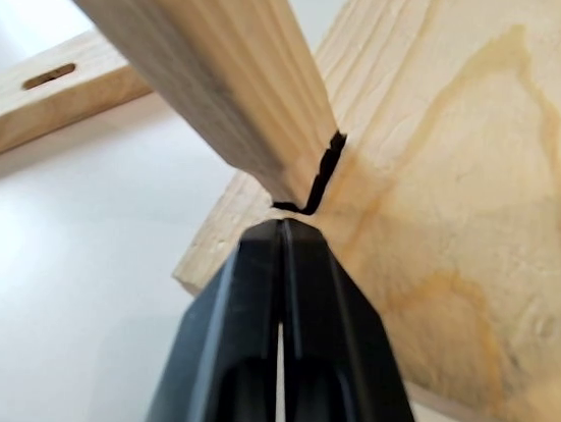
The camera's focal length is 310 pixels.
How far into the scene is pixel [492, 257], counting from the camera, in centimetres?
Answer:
About 9 cm.
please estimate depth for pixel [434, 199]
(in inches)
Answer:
Estimated at 4 in.
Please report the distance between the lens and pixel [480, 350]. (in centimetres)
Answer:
Maybe 8 cm.
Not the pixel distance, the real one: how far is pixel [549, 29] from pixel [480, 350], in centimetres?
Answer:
They're about 13 cm apart.
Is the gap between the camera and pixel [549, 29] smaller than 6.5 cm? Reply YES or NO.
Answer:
NO.
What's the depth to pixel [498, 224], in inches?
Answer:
Maybe 4 in.
